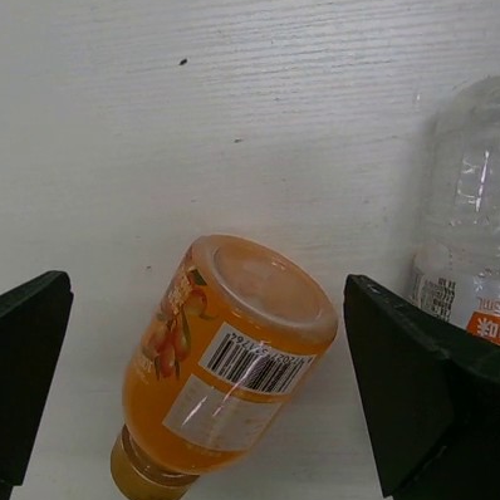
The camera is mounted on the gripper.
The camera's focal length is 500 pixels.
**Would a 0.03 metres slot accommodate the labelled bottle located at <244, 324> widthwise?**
No.

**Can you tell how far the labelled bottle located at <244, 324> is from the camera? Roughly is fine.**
Approx. 16 centimetres.

